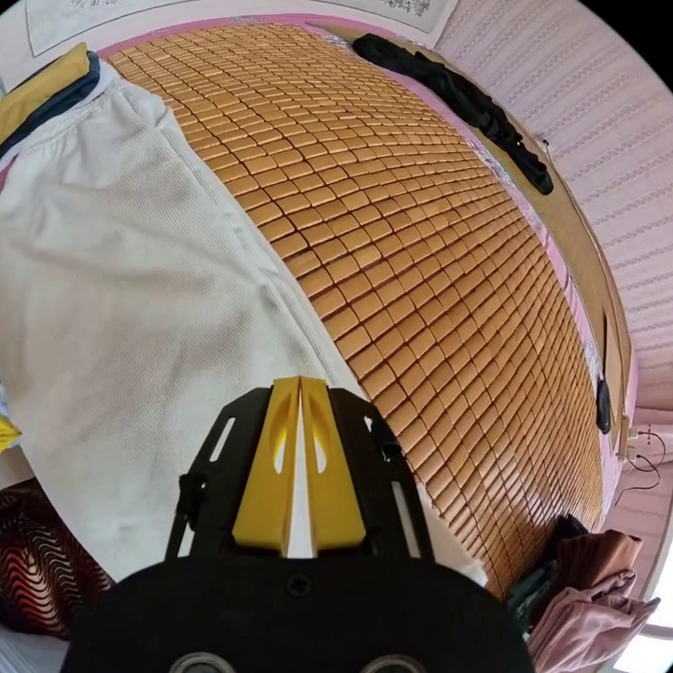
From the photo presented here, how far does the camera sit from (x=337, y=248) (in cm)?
31.3

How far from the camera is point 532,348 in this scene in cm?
43.5

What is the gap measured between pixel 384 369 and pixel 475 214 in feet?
1.290

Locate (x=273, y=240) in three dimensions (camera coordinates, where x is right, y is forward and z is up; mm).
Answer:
(-69, 285, 110)

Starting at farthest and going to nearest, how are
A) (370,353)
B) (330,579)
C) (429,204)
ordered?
(429,204) > (370,353) > (330,579)

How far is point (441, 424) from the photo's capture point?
1.027 ft

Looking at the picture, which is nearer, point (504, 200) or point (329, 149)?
point (329, 149)

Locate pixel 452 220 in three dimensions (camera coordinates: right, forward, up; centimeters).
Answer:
(20.2, 41.9, 20.4)

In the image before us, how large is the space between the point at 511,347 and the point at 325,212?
1.210 feet

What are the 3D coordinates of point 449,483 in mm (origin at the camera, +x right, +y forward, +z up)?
(157, 298, -188)

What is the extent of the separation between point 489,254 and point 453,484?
15.46 inches

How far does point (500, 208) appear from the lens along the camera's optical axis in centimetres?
52.1

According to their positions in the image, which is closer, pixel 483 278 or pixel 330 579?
pixel 330 579

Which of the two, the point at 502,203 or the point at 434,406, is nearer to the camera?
the point at 434,406

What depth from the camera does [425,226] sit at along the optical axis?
38.6 centimetres

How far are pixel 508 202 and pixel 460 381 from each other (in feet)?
1.728

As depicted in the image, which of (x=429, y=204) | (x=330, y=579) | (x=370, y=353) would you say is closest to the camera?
(x=330, y=579)

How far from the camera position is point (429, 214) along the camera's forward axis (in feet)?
1.309

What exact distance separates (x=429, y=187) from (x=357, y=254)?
0.802ft

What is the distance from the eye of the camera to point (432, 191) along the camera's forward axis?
0.421 meters

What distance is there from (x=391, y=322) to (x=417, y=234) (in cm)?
15.5

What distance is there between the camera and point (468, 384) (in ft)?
1.134

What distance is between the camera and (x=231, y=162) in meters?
0.293
